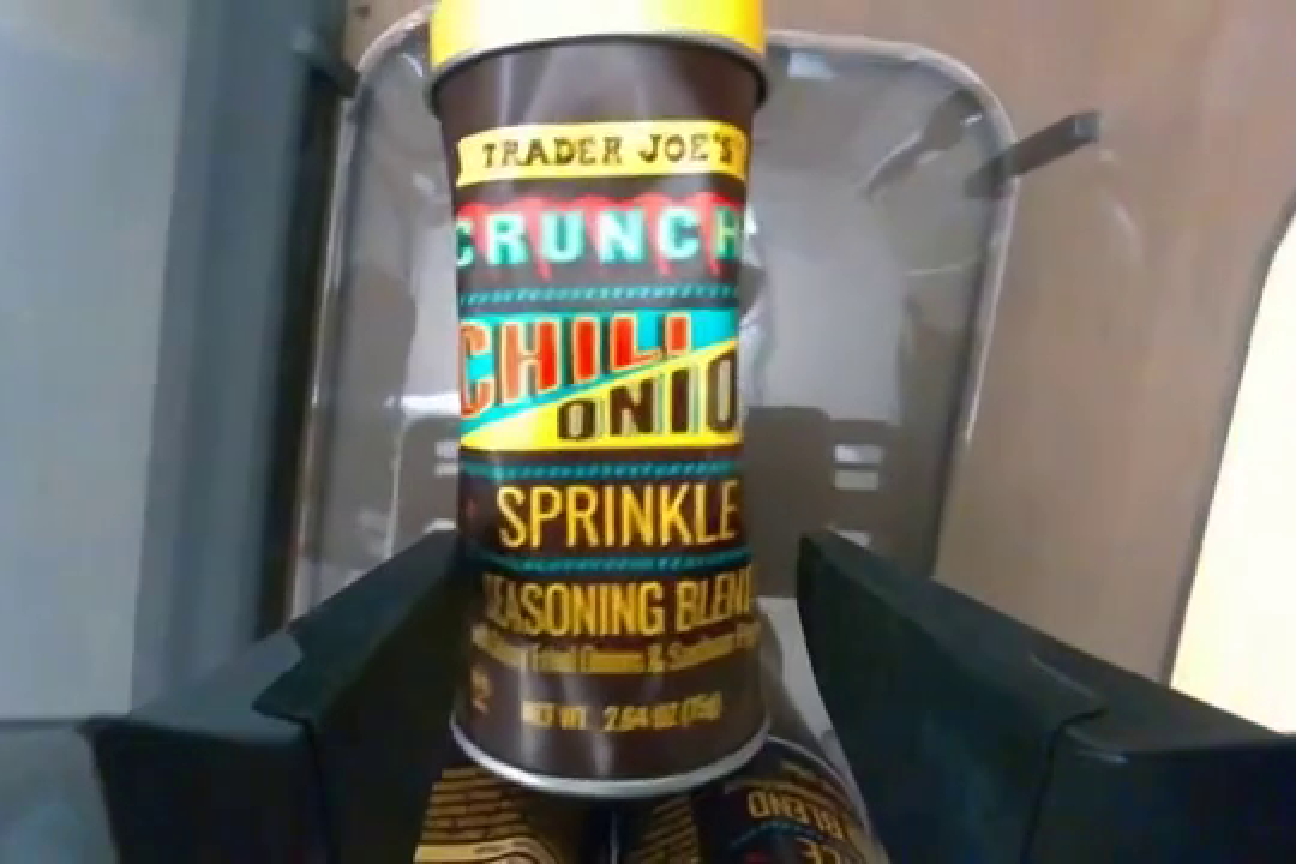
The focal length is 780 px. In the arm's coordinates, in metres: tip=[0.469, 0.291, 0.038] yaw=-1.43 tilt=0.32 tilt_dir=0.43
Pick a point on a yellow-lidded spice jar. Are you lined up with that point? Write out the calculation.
Yellow-lidded spice jar: pixel (606, 411)
Where the gripper would land: (634, 575)
Offset right in the picture ≈ -0.003 m
Offset up in the picture ≈ 0.023 m
Picture right, in the arm's axes = (cos(yaw), sin(yaw)) = (cos(-1.43), sin(-1.43)) = (0.140, -0.990)
Picture up, in the arm's axes = (-sin(yaw), cos(yaw)) = (0.990, 0.140)
Move = offset right × picture right + offset up × picture up = -0.003 × (0.140, -0.990) + 0.023 × (0.990, 0.140) = (0.022, 0.006) m
Goal = tip + move = (0.469, 0.291) + (0.022, 0.006) = (0.491, 0.297) m
Distance to move = √(0.022² + 0.006²) = 0.023 m
Lined up (within 0.02 m)? 0.023 ≥ 0.02, so no
